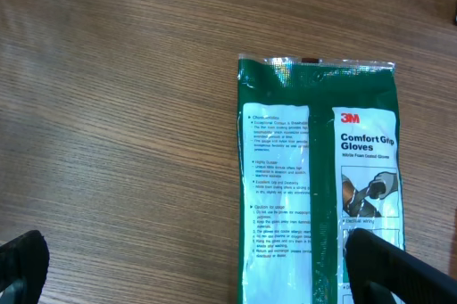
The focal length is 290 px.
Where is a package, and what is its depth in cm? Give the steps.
Position in the image: (318, 104)
Endpoints: (242, 179), (399, 179)
Size in pixels = 399 - 242 = 157 px
True size ~ 12.6 cm
Distance from the camera = focal length * true size / size in pixels = 290 * 12.6 / 157 = 23.3 cm
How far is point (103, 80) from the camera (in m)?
0.239
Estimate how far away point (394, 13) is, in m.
0.259
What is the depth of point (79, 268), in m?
0.220
